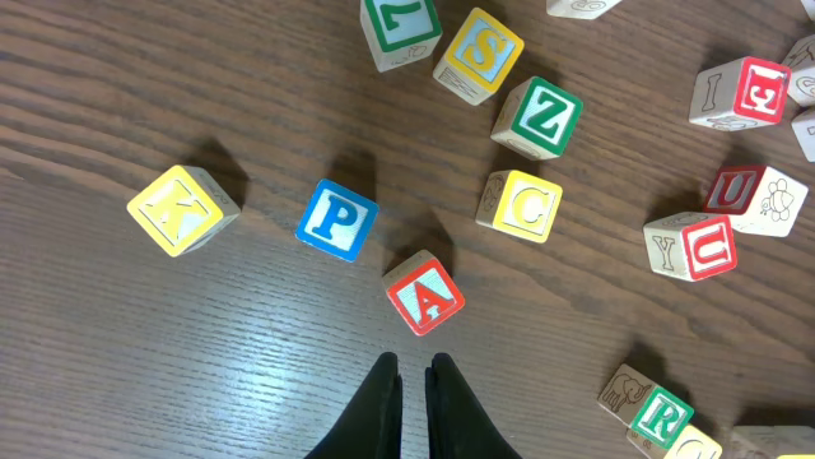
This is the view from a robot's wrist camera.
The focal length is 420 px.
- Is the breadth of the yellow cube near (x=518, y=204) smaller than 5 centimeters?
- Yes
